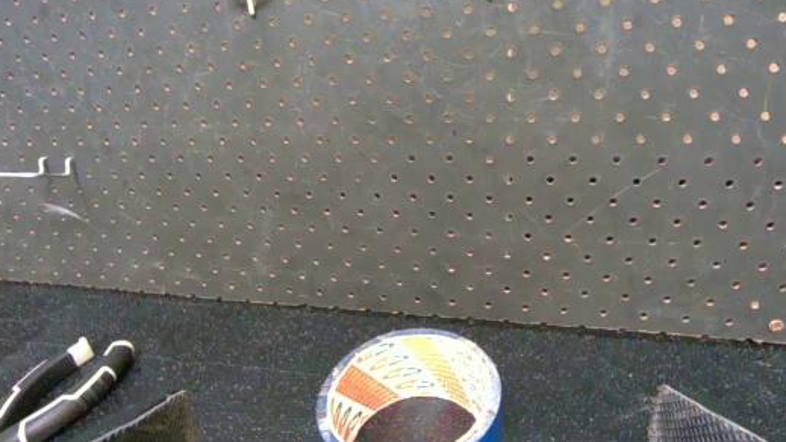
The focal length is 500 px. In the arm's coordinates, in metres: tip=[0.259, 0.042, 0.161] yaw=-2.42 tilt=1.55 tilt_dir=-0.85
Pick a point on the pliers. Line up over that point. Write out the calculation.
Pliers: pixel (20, 427)
Spot straight below the gripper: below the image
Error right in the image: about -0.246 m
Error up in the image: about 0.118 m
Image right, in the arm's axes = (cos(yaw), sin(yaw)) = (cos(-2.42), sin(-2.42)) = (-0.751, -0.661)
Image up, in the arm's axes = (-sin(yaw), cos(yaw)) = (0.661, -0.751)
Move = error right * image right + error up * image up = -0.246 * (-0.751, -0.661) + 0.118 * (0.661, -0.751) = (0.263, 0.074) m
New position = tip + move = (0.259, 0.042) + (0.263, 0.074) = (0.522, 0.116) m
Distance to move = sqrt(0.263^2 + 0.074^2) = 0.273 m
Lined up before the move (within 0.02 m)? 0.273 >= 0.02, so no
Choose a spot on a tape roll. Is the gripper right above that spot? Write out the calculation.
Tape roll: pixel (417, 362)
Spot straight below the gripper: below the image
Error right in the image: about -0.015 m
Error up in the image: about 0.139 m
Image right, in the arm's axes = (cos(yaw), sin(yaw)) = (cos(-2.42), sin(-2.42)) = (-0.751, -0.661)
Image up, in the arm's axes = (-sin(yaw), cos(yaw)) = (0.661, -0.751)
Move = error right * image right + error up * image up = -0.015 * (-0.751, -0.661) + 0.139 * (0.661, -0.751) = (0.103, -0.094) m
New position = tip + move = (0.259, 0.042) + (0.103, -0.094) = (0.362, -0.052) m
Distance to move = sqrt(0.103^2 + (-0.094)^2) = 0.139 m
Lined up (within 0.02 m)? 0.139 >= 0.02, so no
